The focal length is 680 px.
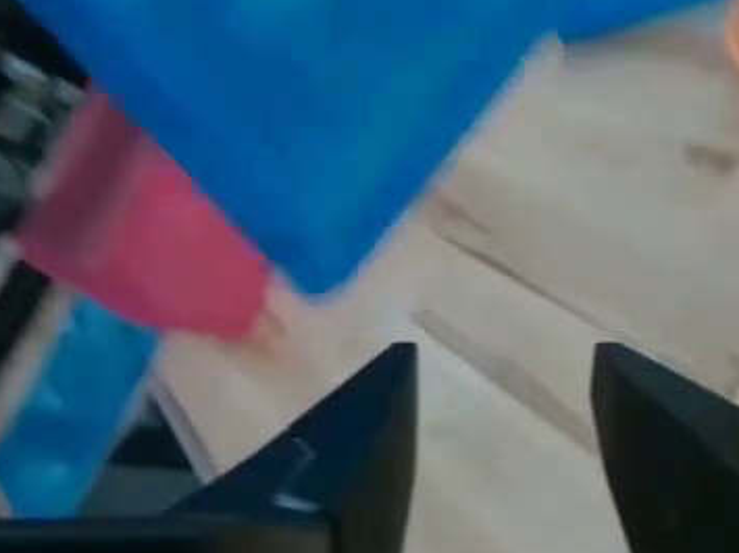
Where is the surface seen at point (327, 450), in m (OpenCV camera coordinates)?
(-0.004, 0.018, 0.071)

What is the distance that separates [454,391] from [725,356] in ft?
0.394

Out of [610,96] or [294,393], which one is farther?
[294,393]

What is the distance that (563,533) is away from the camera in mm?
250

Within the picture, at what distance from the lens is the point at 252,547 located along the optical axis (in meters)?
0.041

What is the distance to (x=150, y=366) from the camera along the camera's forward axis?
1.619ft

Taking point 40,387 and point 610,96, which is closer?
point 610,96

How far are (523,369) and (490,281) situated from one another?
4.8 cm

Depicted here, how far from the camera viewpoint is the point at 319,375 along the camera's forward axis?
37.4cm

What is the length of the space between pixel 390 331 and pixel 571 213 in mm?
111

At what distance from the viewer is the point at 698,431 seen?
0.231 ft

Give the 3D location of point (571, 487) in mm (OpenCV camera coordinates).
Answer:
(78, 81, 254)

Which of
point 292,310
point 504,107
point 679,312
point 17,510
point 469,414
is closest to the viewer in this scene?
point 679,312

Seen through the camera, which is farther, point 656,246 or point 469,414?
point 469,414

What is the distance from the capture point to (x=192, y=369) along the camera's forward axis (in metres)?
0.459

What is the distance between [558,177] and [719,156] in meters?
0.073

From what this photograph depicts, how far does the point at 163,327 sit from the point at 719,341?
0.294 meters

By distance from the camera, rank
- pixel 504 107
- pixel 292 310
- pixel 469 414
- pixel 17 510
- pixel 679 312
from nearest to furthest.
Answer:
pixel 679 312, pixel 469 414, pixel 504 107, pixel 292 310, pixel 17 510

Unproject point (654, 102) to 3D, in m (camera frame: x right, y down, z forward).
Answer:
(0.127, -0.077, 0.286)

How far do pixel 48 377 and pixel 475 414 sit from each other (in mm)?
417

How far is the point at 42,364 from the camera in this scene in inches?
23.54

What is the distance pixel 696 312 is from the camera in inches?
9.56

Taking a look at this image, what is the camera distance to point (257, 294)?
435 millimetres
